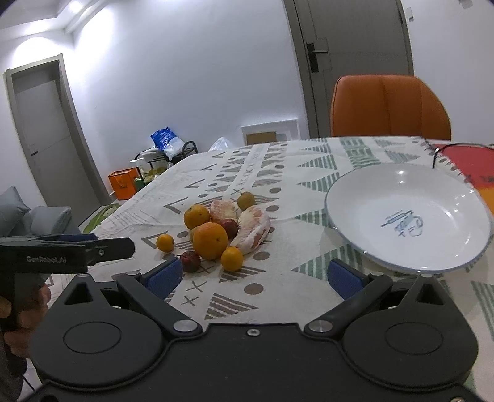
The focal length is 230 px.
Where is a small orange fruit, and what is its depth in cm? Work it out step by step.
Position in the image: (210, 242)
Opposite edges: (199, 255), (220, 225)
Span in the image = sqrt((220 - 199)^2 + (255 - 225)^2) = 37 px
True span: about 4.3 cm
Depth = focal length * true span / span in the image = 230 * 4.3 / 37 = 26.7 cm
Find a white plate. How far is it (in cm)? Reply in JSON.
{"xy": [412, 218], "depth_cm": 23.8}
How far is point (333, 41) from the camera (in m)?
1.28
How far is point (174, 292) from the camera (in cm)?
23.0
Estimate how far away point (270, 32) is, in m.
1.36
